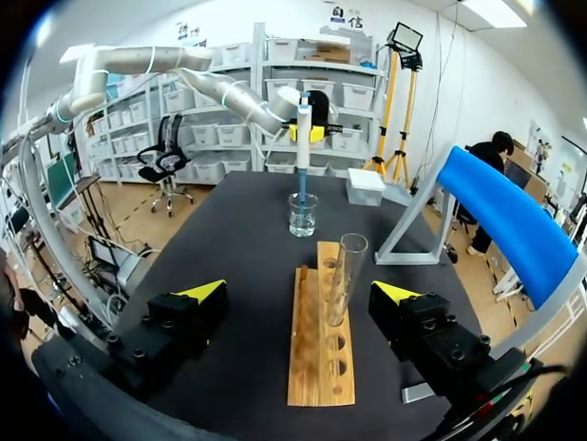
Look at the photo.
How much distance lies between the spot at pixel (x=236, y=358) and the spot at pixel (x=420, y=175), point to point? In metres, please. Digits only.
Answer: 2.78
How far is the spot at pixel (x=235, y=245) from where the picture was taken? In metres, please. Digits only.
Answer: 0.43
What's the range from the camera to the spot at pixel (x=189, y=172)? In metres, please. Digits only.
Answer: 2.09
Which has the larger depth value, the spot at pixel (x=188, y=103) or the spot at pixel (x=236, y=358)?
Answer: spot at pixel (x=188, y=103)
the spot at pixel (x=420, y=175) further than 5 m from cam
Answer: no
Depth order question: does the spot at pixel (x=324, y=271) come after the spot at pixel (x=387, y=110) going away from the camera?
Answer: no
